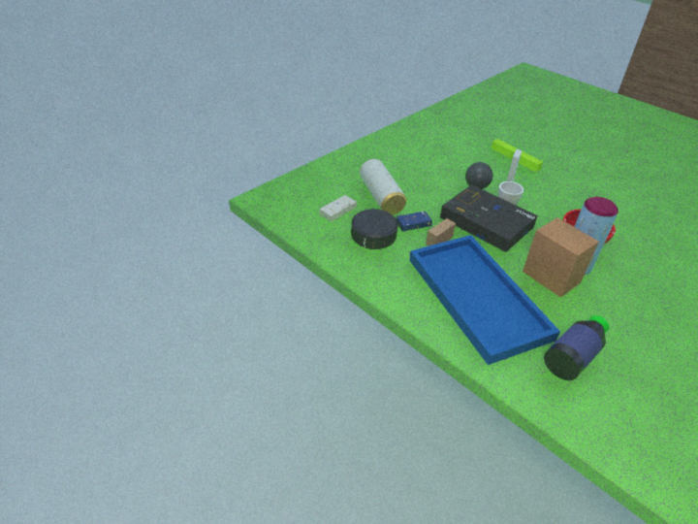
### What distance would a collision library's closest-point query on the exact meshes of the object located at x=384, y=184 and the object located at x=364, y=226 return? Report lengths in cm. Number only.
1.7

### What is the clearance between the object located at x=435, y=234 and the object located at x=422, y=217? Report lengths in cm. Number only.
2.8

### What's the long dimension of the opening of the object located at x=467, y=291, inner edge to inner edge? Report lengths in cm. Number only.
22.9

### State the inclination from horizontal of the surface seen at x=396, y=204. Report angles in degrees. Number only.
90

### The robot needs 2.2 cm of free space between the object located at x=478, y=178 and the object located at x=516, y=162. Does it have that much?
yes

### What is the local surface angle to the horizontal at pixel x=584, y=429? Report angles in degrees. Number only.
0

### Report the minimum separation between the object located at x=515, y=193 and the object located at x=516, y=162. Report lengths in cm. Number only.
4.1

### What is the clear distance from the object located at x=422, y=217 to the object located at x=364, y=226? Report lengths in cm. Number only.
1.4

